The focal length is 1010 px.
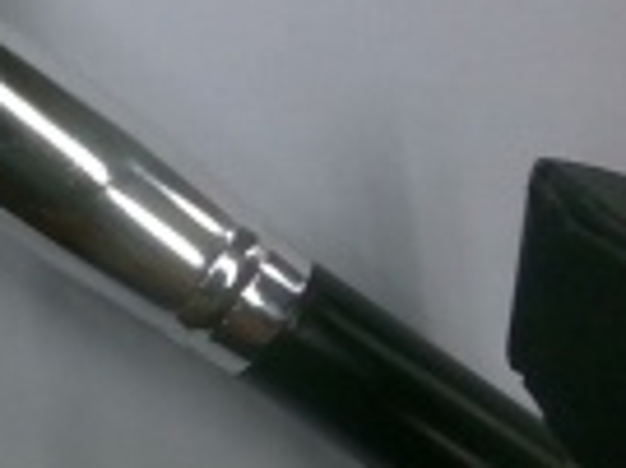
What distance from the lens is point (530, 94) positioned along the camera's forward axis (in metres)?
0.139

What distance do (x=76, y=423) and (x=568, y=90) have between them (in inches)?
3.05

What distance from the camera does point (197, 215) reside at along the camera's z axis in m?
0.117

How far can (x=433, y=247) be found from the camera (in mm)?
137

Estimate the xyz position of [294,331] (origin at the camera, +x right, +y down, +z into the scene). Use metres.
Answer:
(-0.003, 0.011, 0.118)

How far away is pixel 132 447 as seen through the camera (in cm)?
13.1

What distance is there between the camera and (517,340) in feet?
0.411

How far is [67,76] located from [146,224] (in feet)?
0.067

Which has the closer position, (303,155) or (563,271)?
(563,271)

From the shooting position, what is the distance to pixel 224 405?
0.133 meters

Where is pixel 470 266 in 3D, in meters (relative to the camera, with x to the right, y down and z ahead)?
(0.020, 0.004, 0.138)

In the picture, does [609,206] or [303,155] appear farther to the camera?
[303,155]

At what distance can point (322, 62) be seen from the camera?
0.439 feet

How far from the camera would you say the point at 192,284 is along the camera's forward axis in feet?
0.380
